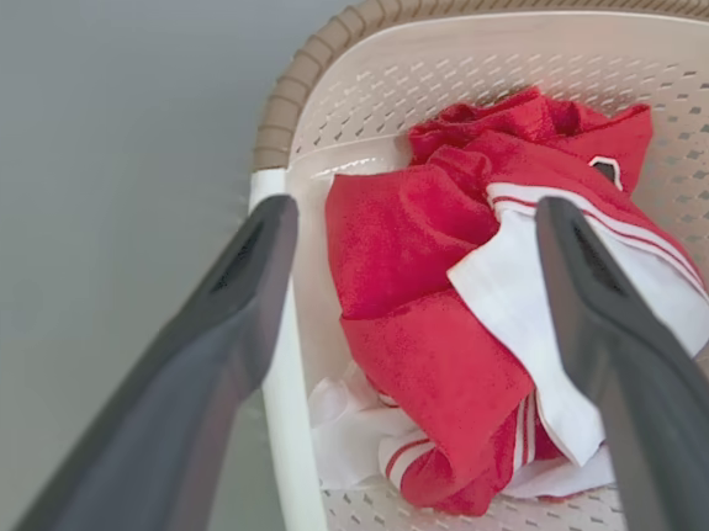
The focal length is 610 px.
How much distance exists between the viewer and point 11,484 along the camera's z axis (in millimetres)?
265

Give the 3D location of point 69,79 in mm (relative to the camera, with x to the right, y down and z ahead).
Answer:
(-131, -86, 274)

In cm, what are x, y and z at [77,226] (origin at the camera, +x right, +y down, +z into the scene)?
(-12.4, -1.8, 27.4)

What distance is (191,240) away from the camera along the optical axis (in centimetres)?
28.9

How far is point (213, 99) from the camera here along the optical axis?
0.295 m

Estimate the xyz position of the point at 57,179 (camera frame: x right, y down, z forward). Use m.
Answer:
(-0.132, -0.039, 0.272)

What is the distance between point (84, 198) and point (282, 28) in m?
0.131

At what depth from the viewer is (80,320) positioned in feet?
0.900

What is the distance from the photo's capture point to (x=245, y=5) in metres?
0.303

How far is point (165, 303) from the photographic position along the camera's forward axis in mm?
286

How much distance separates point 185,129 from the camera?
0.952ft

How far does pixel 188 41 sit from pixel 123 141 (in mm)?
60

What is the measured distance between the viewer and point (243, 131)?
29.9cm

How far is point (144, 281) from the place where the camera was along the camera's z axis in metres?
0.283

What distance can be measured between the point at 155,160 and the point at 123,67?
0.048 meters
